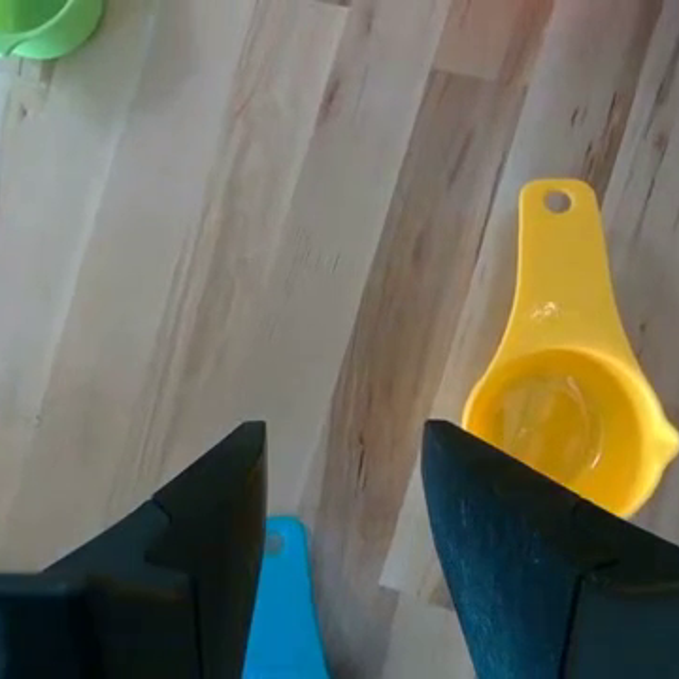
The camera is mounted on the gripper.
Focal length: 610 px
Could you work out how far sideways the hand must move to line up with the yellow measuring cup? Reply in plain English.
10.3 centimeters right.
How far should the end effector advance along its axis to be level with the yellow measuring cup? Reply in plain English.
13.8 centimeters forward.
